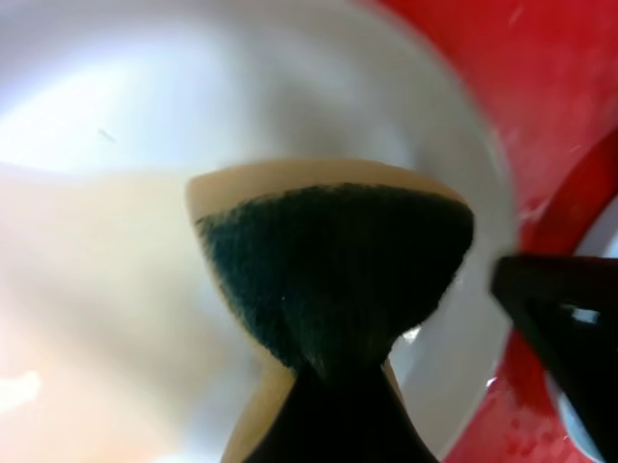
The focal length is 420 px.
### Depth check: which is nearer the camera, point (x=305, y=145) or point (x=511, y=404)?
Pretty sure it's point (x=305, y=145).

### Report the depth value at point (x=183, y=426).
Close to 14.0 cm.

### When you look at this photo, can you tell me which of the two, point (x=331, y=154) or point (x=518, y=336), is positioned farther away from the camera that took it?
I think point (x=518, y=336).

